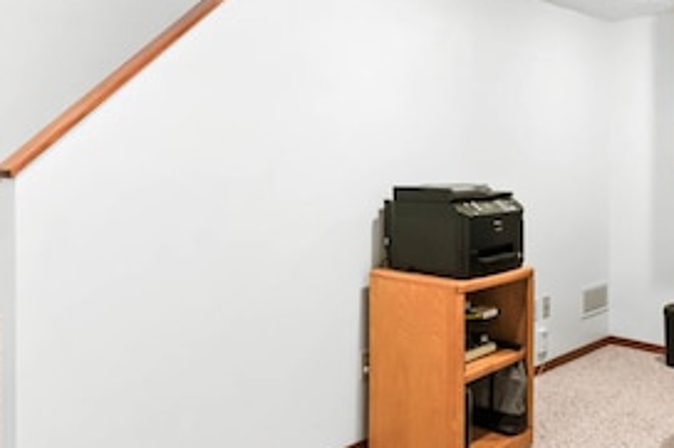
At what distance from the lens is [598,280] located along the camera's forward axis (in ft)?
16.0

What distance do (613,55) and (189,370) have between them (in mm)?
3781

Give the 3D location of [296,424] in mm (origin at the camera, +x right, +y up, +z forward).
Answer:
(-171, -795, 2839)

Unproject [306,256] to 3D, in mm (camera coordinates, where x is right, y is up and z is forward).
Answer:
(-132, -128, 2860)

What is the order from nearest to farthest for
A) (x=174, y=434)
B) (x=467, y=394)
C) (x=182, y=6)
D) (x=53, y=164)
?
(x=53, y=164) < (x=174, y=434) < (x=467, y=394) < (x=182, y=6)

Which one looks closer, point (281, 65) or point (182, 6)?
point (281, 65)

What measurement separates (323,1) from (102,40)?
3.46 ft

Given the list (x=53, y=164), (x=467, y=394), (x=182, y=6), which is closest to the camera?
(x=53, y=164)

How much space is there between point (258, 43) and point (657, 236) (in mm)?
3303

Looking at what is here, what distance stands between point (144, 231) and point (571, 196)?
3079 millimetres

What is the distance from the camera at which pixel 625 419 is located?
359cm

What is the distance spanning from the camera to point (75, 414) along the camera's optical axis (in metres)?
2.12

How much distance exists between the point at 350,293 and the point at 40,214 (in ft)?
4.68

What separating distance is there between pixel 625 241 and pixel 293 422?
10.1 ft

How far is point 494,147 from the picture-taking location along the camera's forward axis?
3.85 metres

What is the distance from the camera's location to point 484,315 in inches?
118

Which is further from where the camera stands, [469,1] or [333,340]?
[469,1]

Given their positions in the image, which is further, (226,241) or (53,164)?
(226,241)

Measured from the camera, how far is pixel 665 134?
474cm

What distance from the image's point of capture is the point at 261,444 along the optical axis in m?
2.71

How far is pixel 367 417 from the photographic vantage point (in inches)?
123

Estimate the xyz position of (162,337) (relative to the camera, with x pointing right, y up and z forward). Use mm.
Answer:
(-588, -379, 2354)

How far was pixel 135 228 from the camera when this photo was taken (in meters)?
2.26
